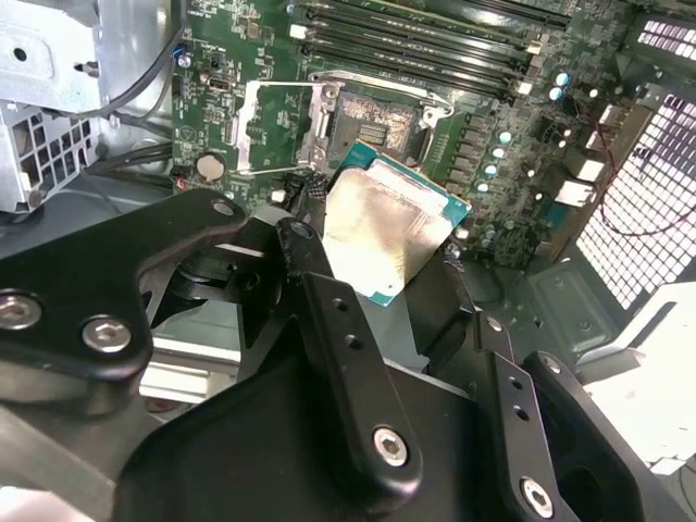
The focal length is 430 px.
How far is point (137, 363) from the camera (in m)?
0.061
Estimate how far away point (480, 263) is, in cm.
37.3
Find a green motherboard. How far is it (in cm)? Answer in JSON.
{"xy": [468, 89], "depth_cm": 29.1}
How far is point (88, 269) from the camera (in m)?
0.070
